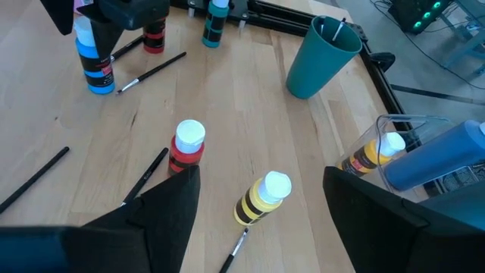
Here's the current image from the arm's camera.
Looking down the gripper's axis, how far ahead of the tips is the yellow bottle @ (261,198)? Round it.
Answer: 11 cm
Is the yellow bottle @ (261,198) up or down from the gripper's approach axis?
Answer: down
